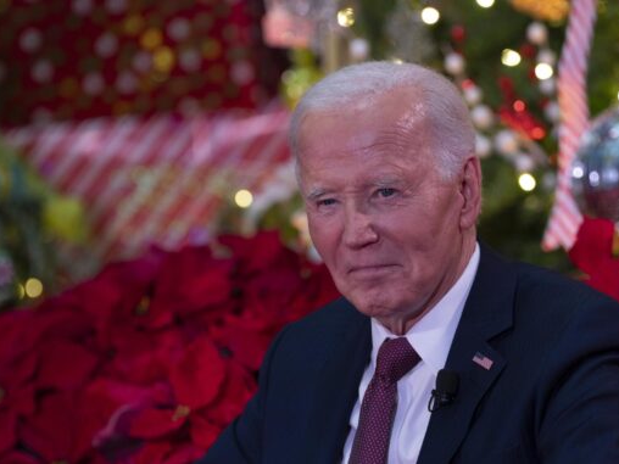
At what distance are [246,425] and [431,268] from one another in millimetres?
583

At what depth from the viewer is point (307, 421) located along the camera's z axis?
3.29 m

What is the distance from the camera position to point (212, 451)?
3.56 metres

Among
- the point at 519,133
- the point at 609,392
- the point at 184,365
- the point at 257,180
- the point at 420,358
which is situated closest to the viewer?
the point at 609,392

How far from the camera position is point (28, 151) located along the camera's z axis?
14.2 metres

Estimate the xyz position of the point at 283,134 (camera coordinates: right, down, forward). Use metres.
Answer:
(-0.13, -0.47, 12.76)

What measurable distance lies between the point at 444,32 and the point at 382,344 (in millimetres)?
4731

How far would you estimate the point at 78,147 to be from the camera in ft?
45.4

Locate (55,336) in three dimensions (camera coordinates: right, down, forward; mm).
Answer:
(-400, 165, 4151)

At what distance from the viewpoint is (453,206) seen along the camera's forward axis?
3.08m

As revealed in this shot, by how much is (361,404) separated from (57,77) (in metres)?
11.4

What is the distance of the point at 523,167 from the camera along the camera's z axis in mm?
6438

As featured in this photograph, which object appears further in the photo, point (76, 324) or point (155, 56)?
point (155, 56)

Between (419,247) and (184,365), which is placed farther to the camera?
(184,365)

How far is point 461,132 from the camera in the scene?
3050mm

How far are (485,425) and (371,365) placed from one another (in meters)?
0.48

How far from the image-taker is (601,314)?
281 cm

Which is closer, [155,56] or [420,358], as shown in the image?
[420,358]

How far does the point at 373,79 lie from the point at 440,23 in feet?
15.9

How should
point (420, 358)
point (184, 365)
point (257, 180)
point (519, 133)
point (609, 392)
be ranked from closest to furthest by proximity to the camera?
point (609, 392), point (420, 358), point (184, 365), point (519, 133), point (257, 180)

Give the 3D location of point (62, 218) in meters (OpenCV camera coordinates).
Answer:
(-1.20, -0.07, 12.81)

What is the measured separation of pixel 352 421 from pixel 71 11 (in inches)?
439

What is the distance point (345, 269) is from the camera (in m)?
3.07
